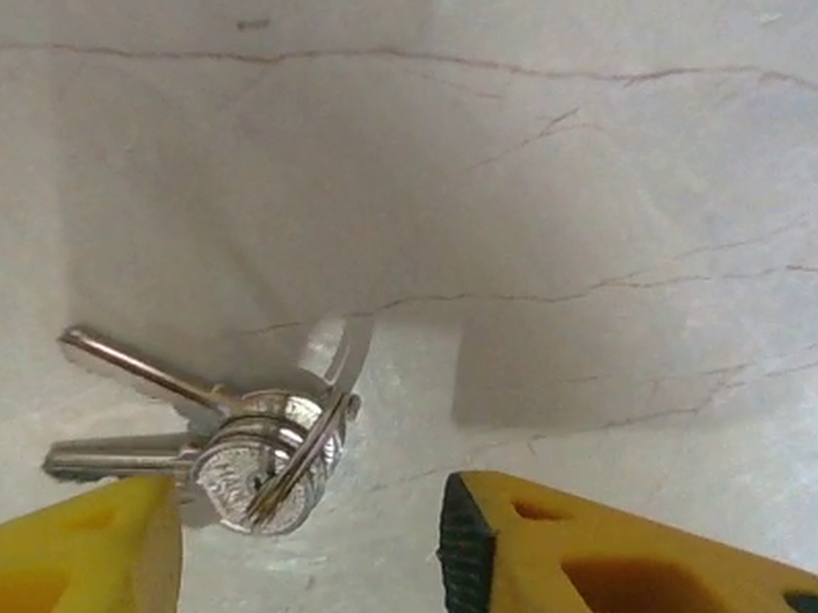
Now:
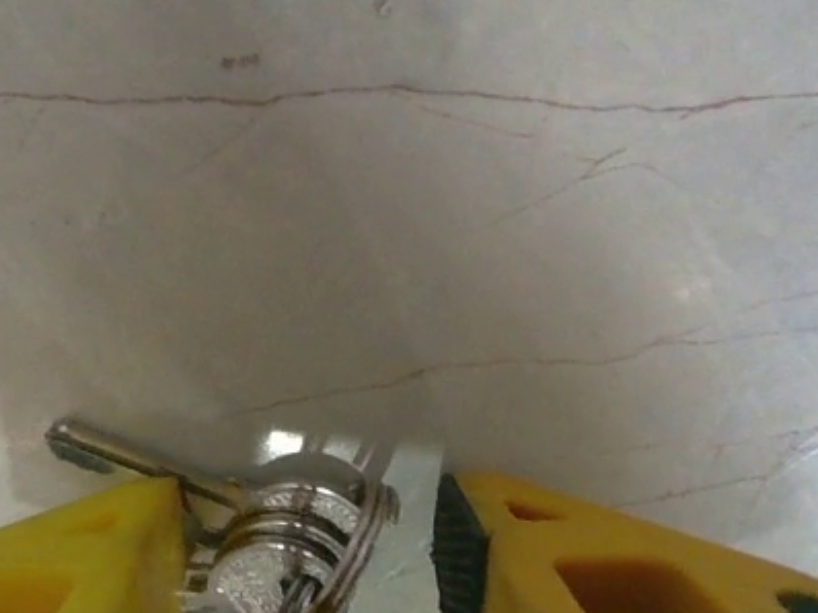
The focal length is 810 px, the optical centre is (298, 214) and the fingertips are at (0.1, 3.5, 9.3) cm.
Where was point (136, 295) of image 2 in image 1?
[155, 224]
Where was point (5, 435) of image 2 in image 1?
[34, 346]
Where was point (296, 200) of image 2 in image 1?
[295, 146]
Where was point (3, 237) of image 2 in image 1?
[44, 170]
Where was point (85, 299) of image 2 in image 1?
[111, 226]
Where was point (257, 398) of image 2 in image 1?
[256, 321]
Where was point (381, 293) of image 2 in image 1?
[364, 231]
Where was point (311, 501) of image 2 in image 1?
[287, 408]
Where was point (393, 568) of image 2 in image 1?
[369, 483]
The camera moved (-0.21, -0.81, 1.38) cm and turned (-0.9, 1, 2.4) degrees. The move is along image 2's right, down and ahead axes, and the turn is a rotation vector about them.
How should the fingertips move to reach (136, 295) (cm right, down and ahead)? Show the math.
In image 1: (155, 224)
Lens distortion: small
With the camera's turn undone = (155, 224) rotated by (0.9, -1, -2.4) degrees = (141, 218)
Parallax in y = 218 - 295 = -77 px
Pixels from centre = 218 - 214 = 4 px
Depth = (focal length * move down - pixels from centre * move ahead) / parallax = (810 * (-0.81) - 4 * 1.38) / (-77) = (-656.1 - 5.52) / (-77) = -661.62 / (-77) = 8.6 cm
Right of the camera = (x - centre x) * depth / focal length = (136 - 298) * 8.6 / 810 = -1.7 cm
Down from the camera = (y - centre y) * depth / focal length = (295 - 214) * 8.6 / 810 = 0.9 cm
Offset = (right, down, depth) - fingertips = (-1.7, 0.9, 8.6) - (0.1, 3.5, 9.3) = (-1.8, -2.6, -0.7) cm
Between the fingers? no
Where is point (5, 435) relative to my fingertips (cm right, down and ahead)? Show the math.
In image 1: (34, 346)
Lens distortion: small
With the camera's turn undone = (34, 346) rotated by (0.9, -1, -2.4) degrees = (24, 345)
Parallax in y = 345 - 435 = -90 px
Pixels from centre = 345 - 214 = 131 px
Depth = (focal length * move down - pixels from centre * move ahead) / parallax = (810 * (-0.81) - 131 * 1.38) / (-90) = (-656.1 - 180.78) / (-90) = -836.88 / (-90) = 9.3 cm
Right of the camera = (x - centre x) * depth / focal length = (5 - 298) * 9.3 / 810 = -3.4 cm
Down from the camera = (y - centre y) * depth / focal length = (435 - 214) * 9.3 / 810 = 2.5 cm
Offset = (right, down, depth) - fingertips = (-3.4, 2.5, 9.3) - (0.1, 3.5, 9.3) = (-3.5, -1.0, 0.0) cm
Between the fingers? maybe
